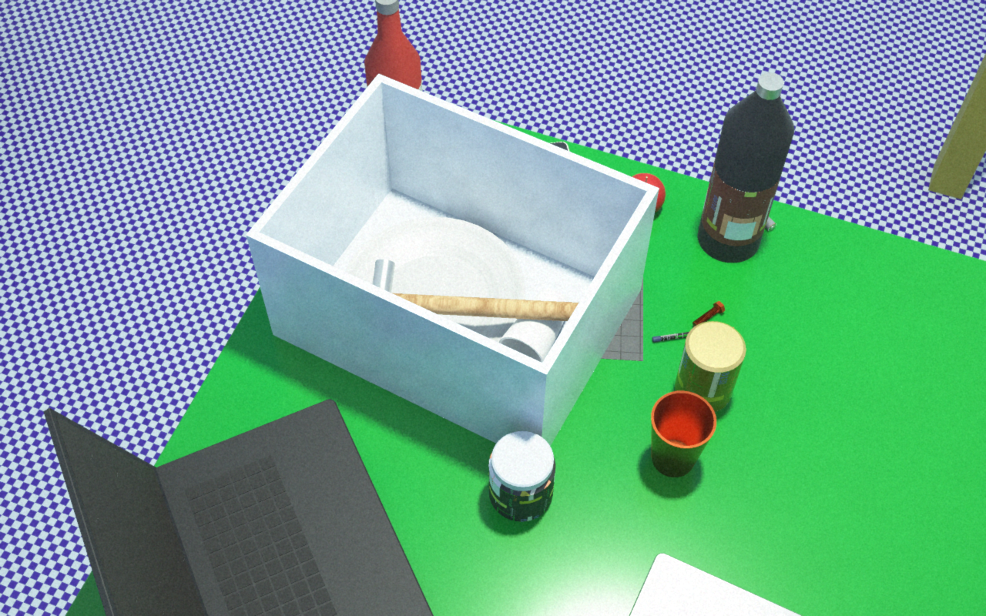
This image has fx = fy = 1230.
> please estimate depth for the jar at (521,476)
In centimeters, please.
142 centimeters
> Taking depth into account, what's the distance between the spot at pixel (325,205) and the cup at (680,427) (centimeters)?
54 centimeters
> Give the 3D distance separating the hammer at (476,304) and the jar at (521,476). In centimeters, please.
26 centimeters
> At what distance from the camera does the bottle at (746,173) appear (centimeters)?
155 centimeters
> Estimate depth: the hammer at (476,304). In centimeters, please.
157 centimeters
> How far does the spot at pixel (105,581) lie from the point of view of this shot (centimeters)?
122 centimeters
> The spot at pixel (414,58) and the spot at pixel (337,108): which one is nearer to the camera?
The spot at pixel (414,58)
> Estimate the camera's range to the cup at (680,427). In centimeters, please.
153 centimeters
